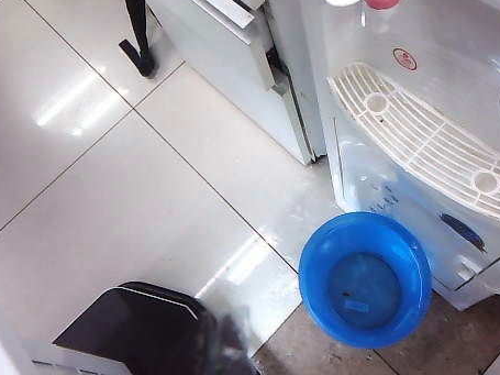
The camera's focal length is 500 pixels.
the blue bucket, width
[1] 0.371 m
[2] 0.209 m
2
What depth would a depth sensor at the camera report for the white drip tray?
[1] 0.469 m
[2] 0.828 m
1
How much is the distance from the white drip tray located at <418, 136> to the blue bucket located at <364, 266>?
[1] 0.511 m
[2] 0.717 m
1
